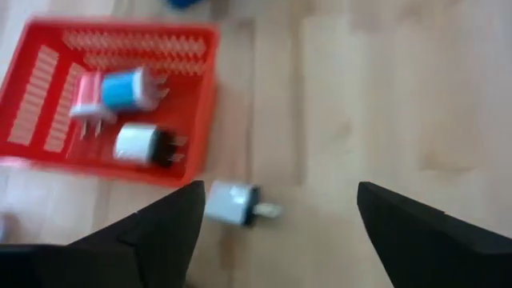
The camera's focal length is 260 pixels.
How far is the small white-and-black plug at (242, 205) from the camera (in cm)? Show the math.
Physical size ~ 2.9 cm
Edges: (240, 226), (246, 184)
Size in pixels = sqrt((246 - 240)**2 + (226 - 184)**2) = 42 px
Distance = focal length * physical size / size in pixels = 260 * 2.9 / 42 = 18.0 cm
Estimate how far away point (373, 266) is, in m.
0.19
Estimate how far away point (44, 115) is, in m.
0.22
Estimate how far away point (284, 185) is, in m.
0.21
